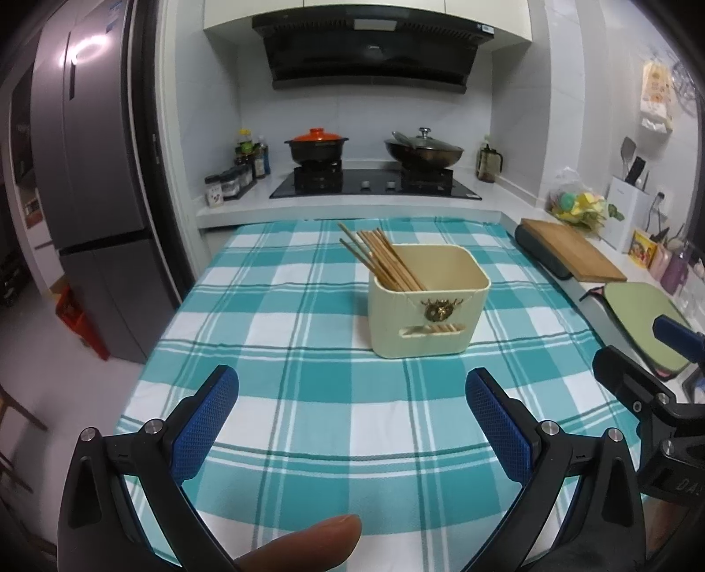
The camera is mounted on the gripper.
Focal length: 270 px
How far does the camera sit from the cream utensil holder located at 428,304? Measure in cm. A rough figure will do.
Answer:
Approximately 33 centimeters.
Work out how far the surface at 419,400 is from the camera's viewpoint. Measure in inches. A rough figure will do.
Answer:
The surface at 419,400 sits about 13 inches away.
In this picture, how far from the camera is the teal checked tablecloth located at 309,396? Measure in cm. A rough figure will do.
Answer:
Its depth is about 34 centimeters.
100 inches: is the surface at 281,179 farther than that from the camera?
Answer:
No
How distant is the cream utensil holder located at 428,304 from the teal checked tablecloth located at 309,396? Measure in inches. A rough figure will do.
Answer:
My estimate is 8 inches.
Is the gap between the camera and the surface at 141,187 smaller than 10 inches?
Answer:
No
